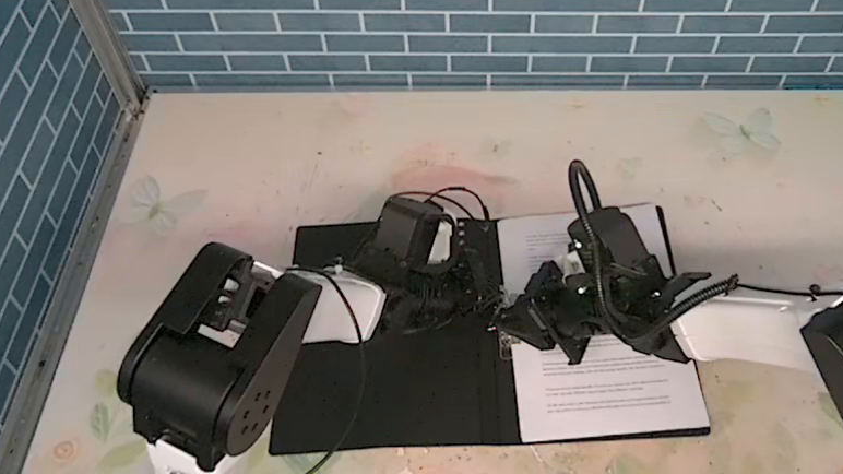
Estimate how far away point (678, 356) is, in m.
0.718
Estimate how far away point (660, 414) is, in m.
0.911
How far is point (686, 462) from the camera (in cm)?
88.4
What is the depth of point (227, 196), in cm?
111.7
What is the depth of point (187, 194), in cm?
111.6
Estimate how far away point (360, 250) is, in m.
0.835
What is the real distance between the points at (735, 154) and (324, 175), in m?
0.597
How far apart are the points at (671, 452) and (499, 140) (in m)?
0.496
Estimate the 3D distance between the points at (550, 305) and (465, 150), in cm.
36.9
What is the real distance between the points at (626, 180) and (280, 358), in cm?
68.9
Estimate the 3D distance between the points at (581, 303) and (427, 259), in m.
0.168
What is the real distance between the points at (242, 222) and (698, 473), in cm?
65.3
